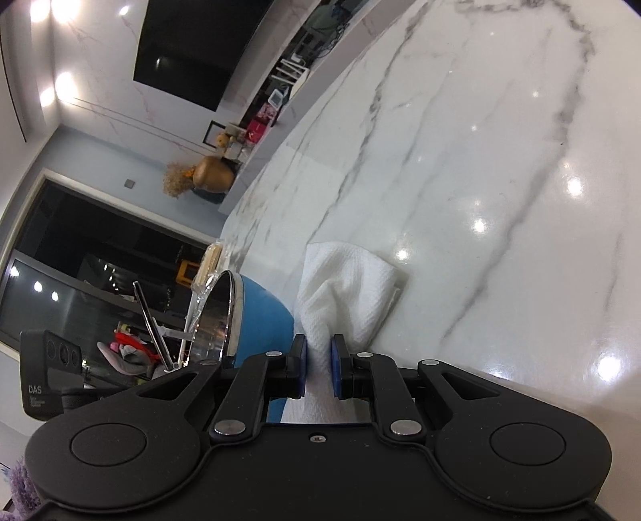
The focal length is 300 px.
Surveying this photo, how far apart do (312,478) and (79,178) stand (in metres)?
3.261

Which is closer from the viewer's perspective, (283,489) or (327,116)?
(283,489)

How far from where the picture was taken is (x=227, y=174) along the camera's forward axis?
2398mm

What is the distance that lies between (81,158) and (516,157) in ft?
10.986

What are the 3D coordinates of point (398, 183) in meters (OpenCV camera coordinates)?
(0.054, -0.060, 0.197)

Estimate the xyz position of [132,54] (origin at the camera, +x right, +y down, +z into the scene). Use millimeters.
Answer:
(-1290, -1498, 1363)

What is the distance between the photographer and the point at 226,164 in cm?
239.4

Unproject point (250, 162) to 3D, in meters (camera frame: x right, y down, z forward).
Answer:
(-0.503, -0.787, 2.059)

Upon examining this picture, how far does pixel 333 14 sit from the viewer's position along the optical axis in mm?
1206

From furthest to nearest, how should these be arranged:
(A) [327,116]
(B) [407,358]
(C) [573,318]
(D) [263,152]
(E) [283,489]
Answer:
(D) [263,152] > (A) [327,116] > (B) [407,358] > (C) [573,318] > (E) [283,489]

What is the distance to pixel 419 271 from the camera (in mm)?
153

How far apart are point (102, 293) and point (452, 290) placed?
9.944 ft

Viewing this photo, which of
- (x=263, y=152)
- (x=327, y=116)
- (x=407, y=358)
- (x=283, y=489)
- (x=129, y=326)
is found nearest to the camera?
(x=283, y=489)

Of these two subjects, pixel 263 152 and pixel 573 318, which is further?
pixel 263 152

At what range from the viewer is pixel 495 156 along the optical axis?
0.127m

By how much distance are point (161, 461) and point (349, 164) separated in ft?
0.914

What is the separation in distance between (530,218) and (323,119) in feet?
1.251

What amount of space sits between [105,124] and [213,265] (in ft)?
8.092

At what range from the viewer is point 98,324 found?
7.609 ft

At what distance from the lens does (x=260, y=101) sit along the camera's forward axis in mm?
1831

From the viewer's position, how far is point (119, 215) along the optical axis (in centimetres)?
241.2

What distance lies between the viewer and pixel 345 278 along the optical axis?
15.8cm

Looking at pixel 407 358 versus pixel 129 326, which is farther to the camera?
pixel 129 326
